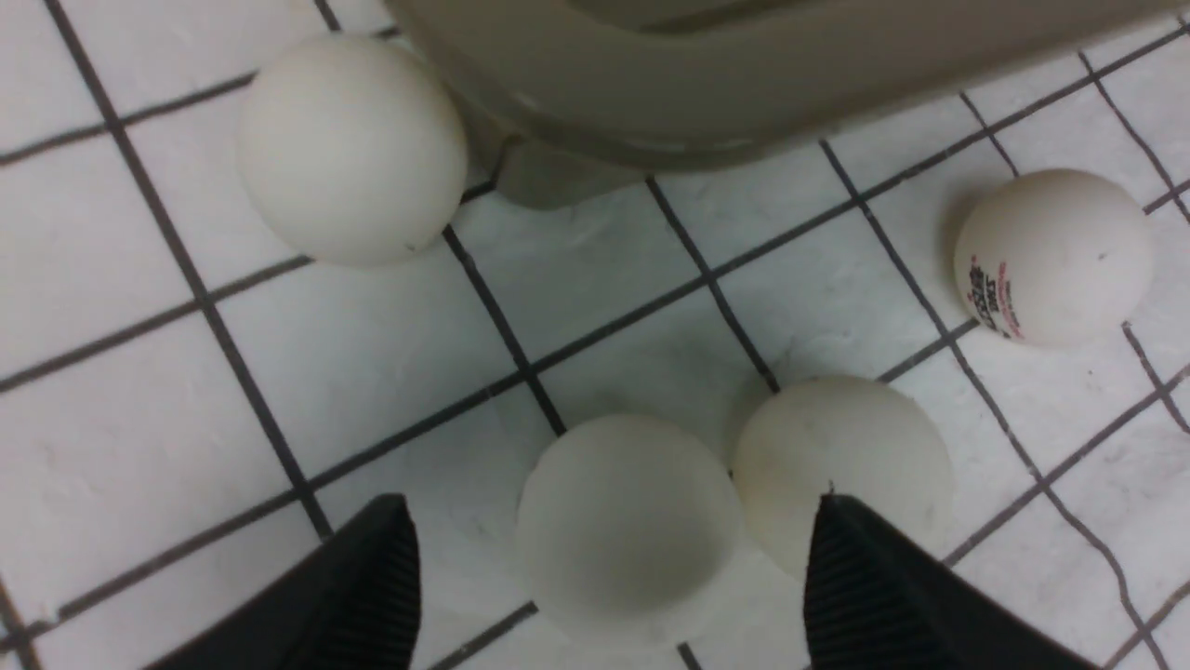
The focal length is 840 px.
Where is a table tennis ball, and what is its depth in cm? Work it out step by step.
Location: (353, 140)
Opposite edges: (238, 150), (466, 150)
Size in the image = 466 − 238 = 228 px
Real size ≈ 4.0 cm
Distance from the camera = focal length × real size / size in the image = 840 × 4.0 / 228 = 14.7 cm
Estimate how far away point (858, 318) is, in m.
0.200
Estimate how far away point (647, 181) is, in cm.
19.5
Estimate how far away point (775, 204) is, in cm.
20.3
